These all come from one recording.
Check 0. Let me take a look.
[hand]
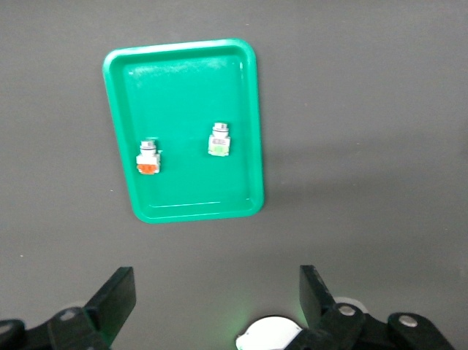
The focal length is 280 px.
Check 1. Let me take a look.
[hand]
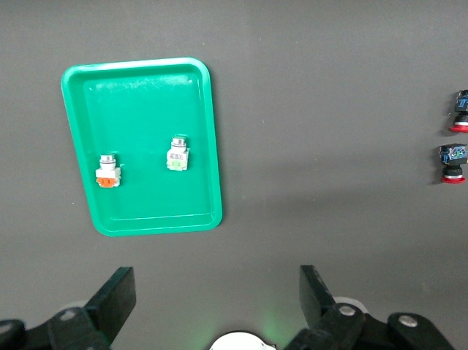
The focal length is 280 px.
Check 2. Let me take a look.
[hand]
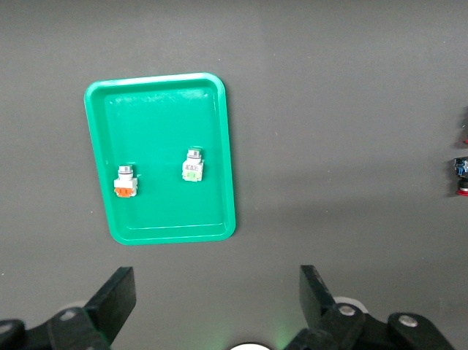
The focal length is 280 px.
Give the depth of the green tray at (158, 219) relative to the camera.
61.3 cm
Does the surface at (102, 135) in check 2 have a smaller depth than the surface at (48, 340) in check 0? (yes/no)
no
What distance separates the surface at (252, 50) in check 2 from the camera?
52.4 cm
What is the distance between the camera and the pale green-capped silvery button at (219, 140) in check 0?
52.6 cm
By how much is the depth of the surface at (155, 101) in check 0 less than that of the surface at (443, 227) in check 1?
8.7 cm
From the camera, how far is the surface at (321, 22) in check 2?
50.9 cm
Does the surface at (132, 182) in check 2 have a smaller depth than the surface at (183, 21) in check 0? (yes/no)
no
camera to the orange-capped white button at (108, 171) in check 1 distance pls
54.5 cm
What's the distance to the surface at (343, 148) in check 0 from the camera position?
56.3 cm
